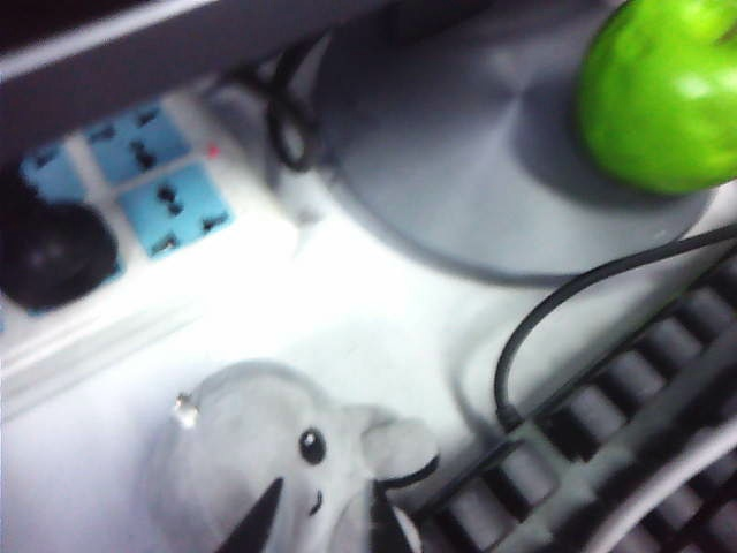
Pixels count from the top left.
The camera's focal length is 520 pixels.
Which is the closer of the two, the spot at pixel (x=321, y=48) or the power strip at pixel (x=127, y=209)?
the power strip at pixel (x=127, y=209)
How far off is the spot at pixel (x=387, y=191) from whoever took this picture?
229 mm
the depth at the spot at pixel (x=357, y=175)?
232 mm
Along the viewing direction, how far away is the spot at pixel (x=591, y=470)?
160 mm
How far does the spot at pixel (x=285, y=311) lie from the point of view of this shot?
216 mm
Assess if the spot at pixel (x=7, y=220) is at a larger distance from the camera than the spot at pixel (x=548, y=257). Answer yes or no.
no
